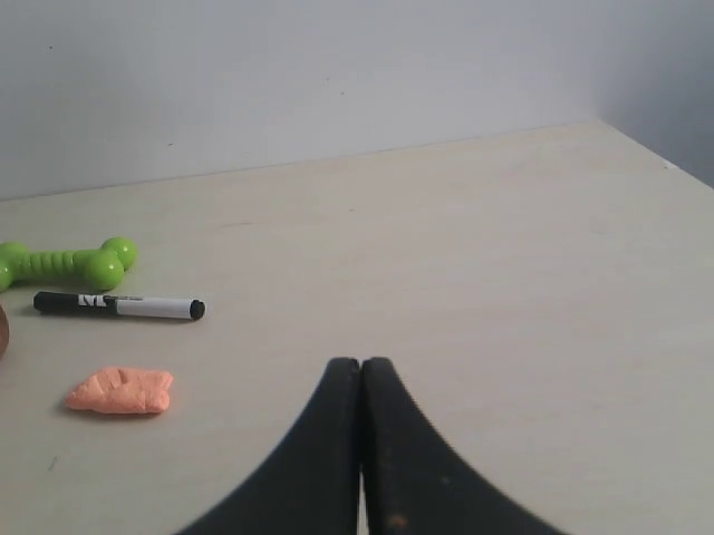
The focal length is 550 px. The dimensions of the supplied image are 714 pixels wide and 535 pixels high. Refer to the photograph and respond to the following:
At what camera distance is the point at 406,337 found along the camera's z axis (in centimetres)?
39.9

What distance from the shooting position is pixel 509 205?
0.552 metres

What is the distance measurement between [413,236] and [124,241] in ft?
0.868

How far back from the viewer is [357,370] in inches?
4.29

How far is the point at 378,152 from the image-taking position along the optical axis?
692mm

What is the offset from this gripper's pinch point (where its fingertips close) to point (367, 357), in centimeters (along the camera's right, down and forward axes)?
(0.7, 4.4, 26.5)

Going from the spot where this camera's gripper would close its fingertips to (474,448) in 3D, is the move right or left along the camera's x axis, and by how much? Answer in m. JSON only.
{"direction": "right", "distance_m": 0.067}

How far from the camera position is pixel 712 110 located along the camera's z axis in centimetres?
73.6

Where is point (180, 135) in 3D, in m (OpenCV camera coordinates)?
(-0.205, -0.130, 0.647)

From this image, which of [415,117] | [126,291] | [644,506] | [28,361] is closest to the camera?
[644,506]

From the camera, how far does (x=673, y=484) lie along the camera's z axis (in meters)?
0.289

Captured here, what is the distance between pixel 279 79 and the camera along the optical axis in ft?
2.061

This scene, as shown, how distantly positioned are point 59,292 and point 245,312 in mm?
160

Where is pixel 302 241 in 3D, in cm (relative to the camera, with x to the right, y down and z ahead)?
(-5.0, -0.5, 52.5)

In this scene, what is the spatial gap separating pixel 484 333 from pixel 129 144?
0.470m

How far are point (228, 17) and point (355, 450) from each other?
58.2 centimetres

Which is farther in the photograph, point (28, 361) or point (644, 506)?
point (28, 361)

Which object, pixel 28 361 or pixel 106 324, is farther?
pixel 106 324

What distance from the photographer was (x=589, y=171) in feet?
1.977

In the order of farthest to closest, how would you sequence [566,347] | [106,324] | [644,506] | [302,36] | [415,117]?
[415,117], [302,36], [106,324], [566,347], [644,506]

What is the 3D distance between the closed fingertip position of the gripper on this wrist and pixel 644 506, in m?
0.237

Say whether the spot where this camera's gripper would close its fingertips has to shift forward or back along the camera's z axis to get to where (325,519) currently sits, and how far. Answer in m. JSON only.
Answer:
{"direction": "back", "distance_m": 0.058}

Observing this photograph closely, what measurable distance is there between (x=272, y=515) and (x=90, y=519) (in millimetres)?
293

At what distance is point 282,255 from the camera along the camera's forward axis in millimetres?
505

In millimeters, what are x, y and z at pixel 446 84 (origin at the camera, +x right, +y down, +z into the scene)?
(110, -195, 660)

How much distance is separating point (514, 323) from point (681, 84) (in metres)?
0.500

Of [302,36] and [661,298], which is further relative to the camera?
[302,36]
